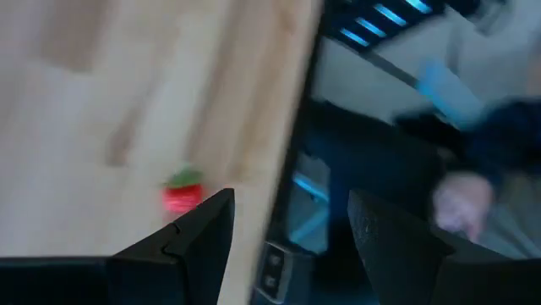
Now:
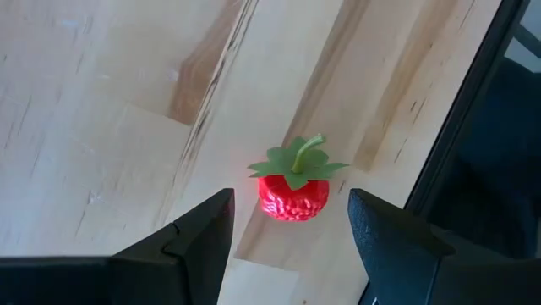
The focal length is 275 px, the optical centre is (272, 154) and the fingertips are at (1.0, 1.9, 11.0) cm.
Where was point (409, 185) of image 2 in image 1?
[268, 188]
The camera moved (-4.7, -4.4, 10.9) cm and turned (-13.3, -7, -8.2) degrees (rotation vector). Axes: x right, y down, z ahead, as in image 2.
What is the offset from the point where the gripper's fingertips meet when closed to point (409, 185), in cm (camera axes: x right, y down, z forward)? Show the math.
Match in image 1: (268, 188)
Lens distortion: small
Corrected for the turn = (268, 188) rotated by (13.3, 7, 8.2) degrees = (301, 126)
Disparity in x = 301 - 409 = -108 px
Pixels from centre = 301 - 272 = 29 px
Depth = (focal length * move right - pixels from centre * move ahead) / disparity = (275 * (-4.7) - 29 * 10.9) / (-108) = (-1292.5 - 316.1) / (-108) = -1608.6 / (-108) = 14.9 cm
Right of the camera = (x - centre x) * depth / focal length = (409 - 272) * 14.9 / 275 = 7.4 cm
Down from the camera = (y - centre y) * depth / focal length = (185 - 154) * 14.9 / 275 = 1.7 cm
From the fingertips = (right, down, depth) - fingertips = (7.4, 1.7, 14.9) - (1.0, 1.9, 11.0) = (6.4, -0.2, 3.9) cm
Would closing now pinch that exact spot? no
